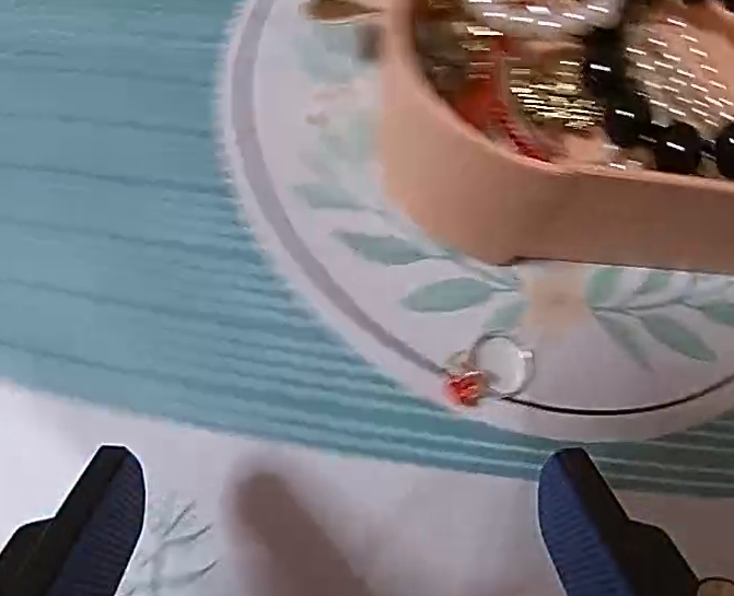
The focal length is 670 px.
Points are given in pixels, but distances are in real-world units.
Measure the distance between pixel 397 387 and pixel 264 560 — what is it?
2.01 inches

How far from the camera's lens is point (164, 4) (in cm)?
19.1

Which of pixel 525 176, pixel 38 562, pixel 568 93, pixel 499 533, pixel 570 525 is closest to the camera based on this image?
pixel 38 562

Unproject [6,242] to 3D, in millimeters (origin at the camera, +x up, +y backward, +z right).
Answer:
(15, -163, -97)

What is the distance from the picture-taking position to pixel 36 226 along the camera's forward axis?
165mm

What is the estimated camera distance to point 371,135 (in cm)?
18.0

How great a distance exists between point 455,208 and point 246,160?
5.9cm

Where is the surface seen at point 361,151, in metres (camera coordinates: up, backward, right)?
(0.039, -0.178, -0.001)

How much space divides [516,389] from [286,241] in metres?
0.07

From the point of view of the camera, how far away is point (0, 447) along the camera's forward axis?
0.480 ft

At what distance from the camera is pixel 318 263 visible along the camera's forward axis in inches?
6.57

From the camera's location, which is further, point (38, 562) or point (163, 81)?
point (163, 81)

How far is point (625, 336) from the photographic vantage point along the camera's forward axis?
0.17 m

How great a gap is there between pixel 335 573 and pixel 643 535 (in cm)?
7.8

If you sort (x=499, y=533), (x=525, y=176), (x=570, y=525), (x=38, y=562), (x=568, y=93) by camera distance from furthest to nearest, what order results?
(x=568, y=93)
(x=499, y=533)
(x=525, y=176)
(x=570, y=525)
(x=38, y=562)

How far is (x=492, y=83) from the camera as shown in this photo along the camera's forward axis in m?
0.17

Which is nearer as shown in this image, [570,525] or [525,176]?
[570,525]

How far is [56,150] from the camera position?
0.17 meters

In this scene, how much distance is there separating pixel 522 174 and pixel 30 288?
0.406 feet

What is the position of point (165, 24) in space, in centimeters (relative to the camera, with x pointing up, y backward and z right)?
(8.4, -18.9, -6.1)

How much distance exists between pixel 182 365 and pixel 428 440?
61 millimetres

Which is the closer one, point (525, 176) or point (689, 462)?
point (525, 176)

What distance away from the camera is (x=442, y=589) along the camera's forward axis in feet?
0.47
